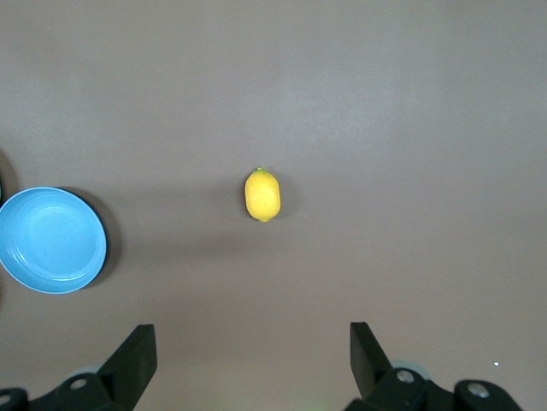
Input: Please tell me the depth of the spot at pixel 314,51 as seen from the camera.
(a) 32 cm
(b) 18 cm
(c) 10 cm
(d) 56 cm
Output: d
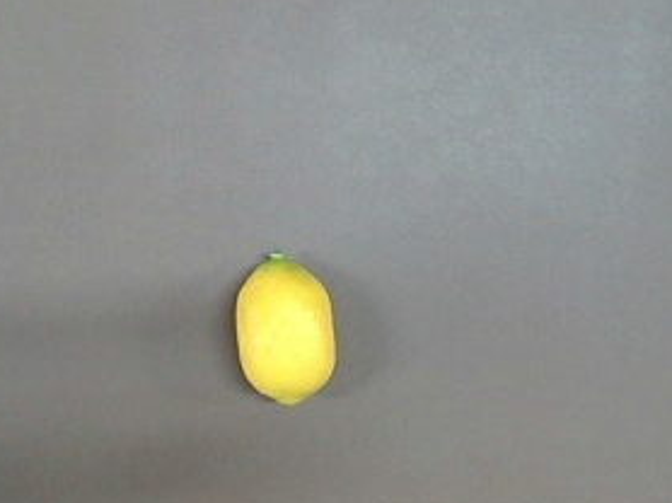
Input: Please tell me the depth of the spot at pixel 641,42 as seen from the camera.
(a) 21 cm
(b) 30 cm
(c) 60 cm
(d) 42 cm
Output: c
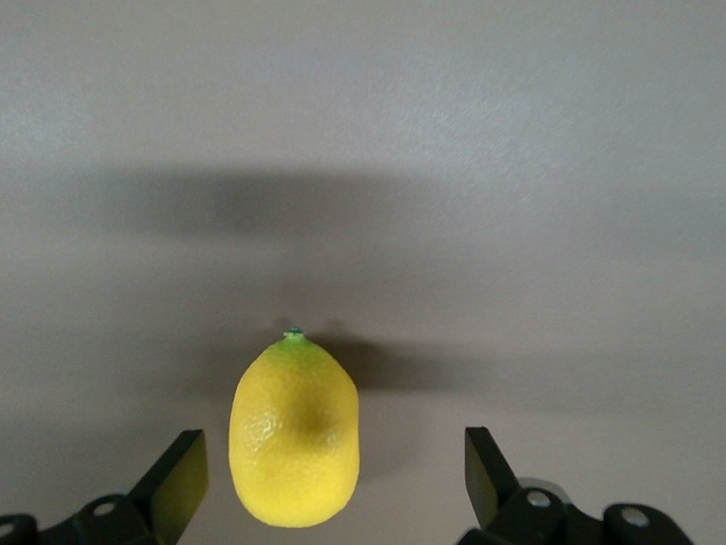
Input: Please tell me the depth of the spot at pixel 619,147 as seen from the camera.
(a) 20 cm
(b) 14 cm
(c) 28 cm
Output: a
